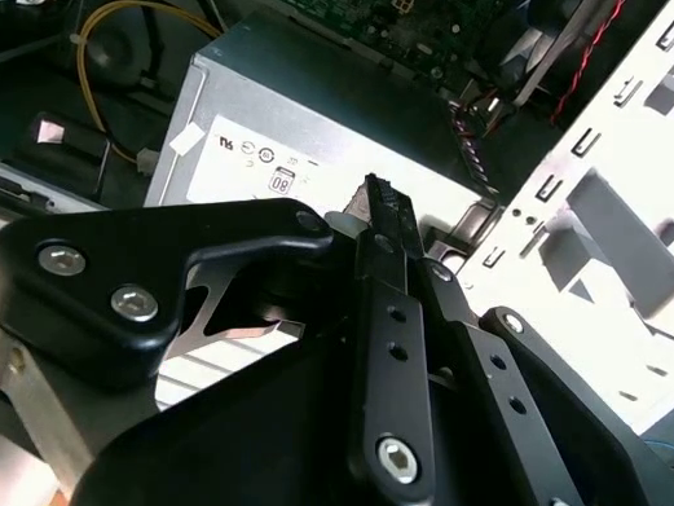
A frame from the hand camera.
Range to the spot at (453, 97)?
Approximately 34cm.
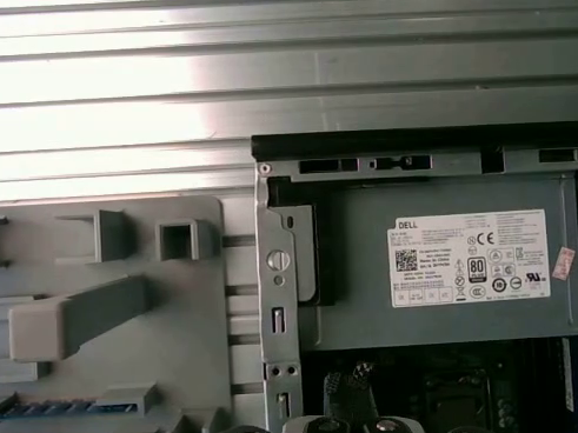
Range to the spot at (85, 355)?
Approximately 38cm.
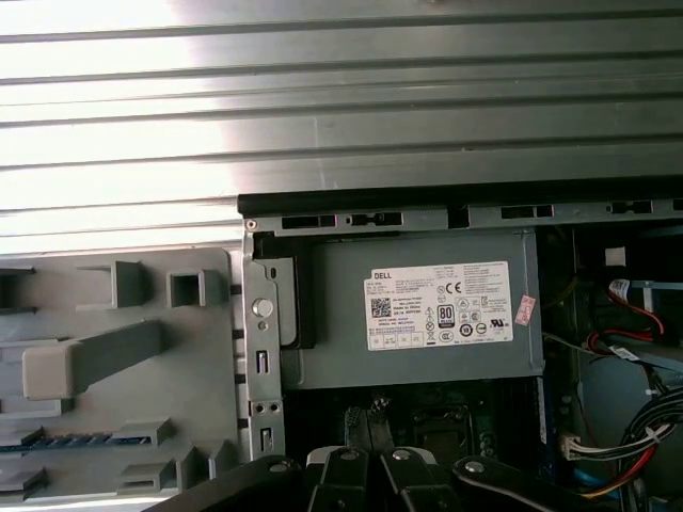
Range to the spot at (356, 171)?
Approximately 38cm.
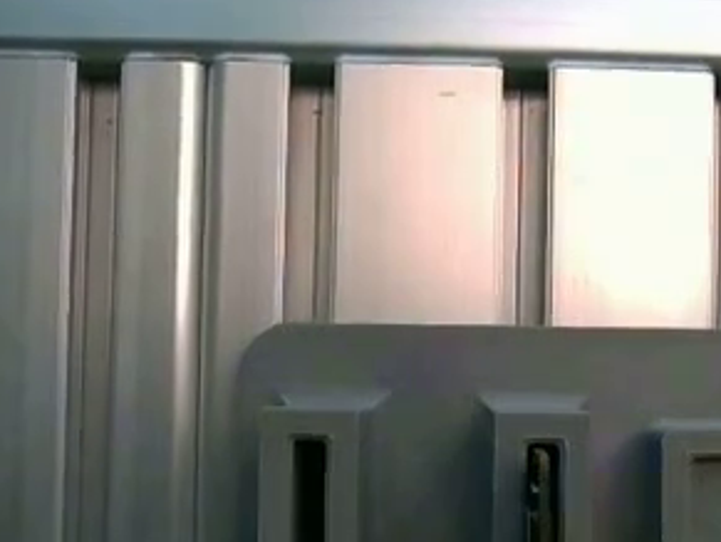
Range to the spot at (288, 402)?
Approximately 17cm.
